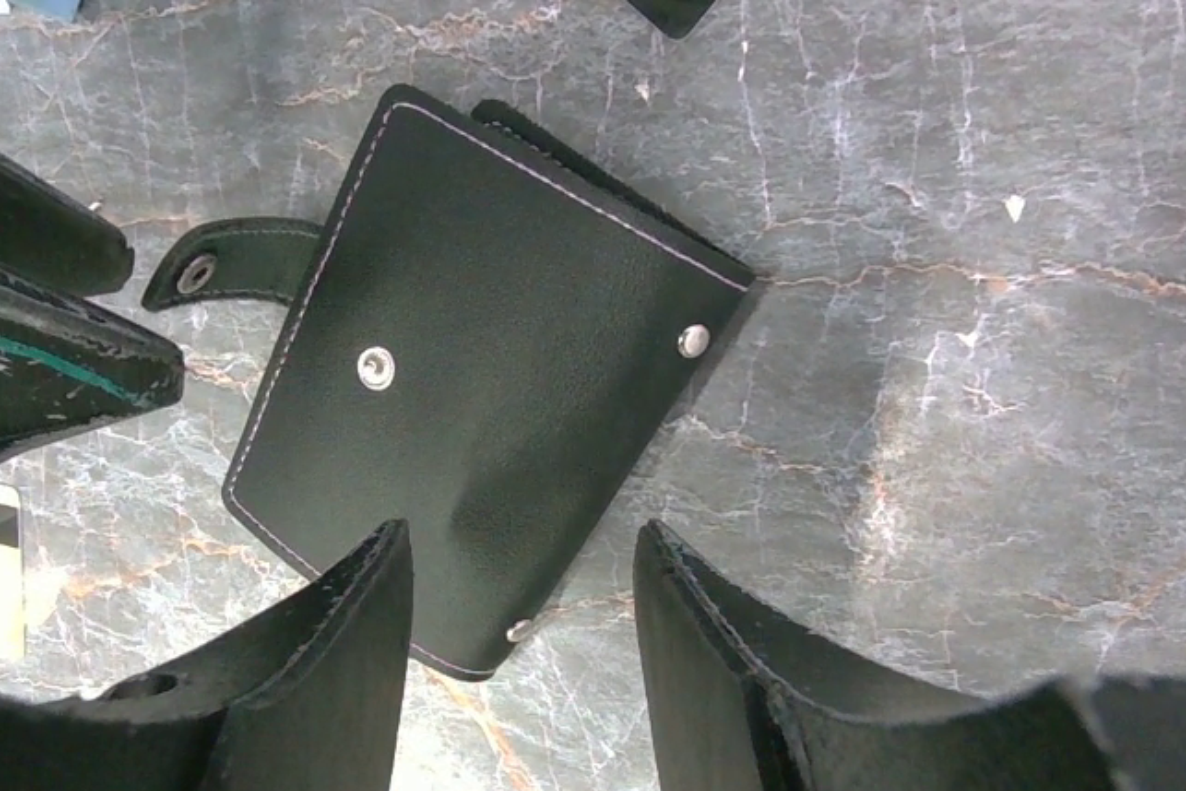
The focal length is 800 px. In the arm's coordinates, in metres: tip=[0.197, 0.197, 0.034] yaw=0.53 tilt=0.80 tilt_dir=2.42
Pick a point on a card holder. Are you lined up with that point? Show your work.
Card holder: at (515, 305)
Where the gripper would land if lowered straight down: (543, 518)
Offset right in the picture ≈ -0.005 m
Offset up in the picture ≈ 0.043 m
Picture right, in the arm's axes = (cos(yaw), sin(yaw)) = (cos(0.53), sin(0.53)) = (0.863, 0.506)
Picture up, in the arm's axes = (-sin(yaw), cos(yaw)) = (-0.506, 0.863)
Move = offset right × picture right + offset up × picture up = -0.005 × (0.863, 0.506) + 0.043 × (-0.506, 0.863) = (-0.026, 0.035) m
Target = tip + move = (0.197, 0.197) + (-0.026, 0.035) = (0.171, 0.232) m
Distance to move = √((-0.026)² + 0.035²) = 0.044 m
Lined up (within 0.02 m)? 0.044 ≥ 0.02, so no
